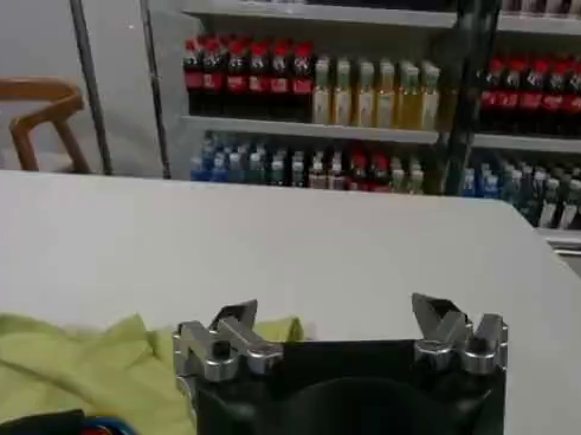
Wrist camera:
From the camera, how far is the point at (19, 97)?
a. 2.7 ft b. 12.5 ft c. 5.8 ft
c.
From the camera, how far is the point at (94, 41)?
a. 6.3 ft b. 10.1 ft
a.
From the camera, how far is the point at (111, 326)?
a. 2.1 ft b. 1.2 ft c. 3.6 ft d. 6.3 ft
b.
